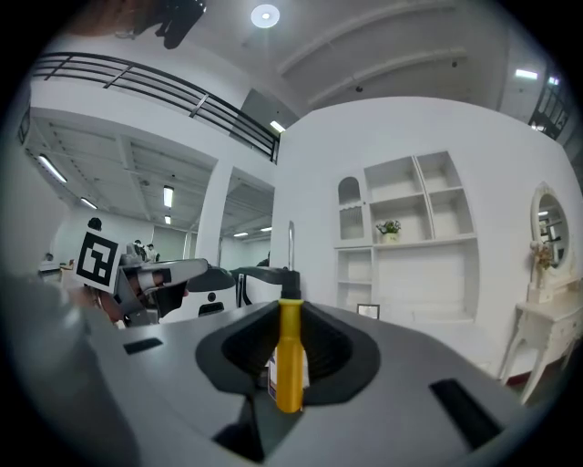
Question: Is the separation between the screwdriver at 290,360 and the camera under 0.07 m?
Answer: no

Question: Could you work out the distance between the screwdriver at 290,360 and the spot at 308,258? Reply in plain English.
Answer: Around 1.44 m.

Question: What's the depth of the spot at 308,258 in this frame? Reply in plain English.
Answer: The spot at 308,258 sits about 1.51 m away.

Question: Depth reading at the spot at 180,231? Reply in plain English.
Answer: Approximately 5.10 m.

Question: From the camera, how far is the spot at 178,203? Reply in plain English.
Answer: About 3.14 m from the camera.

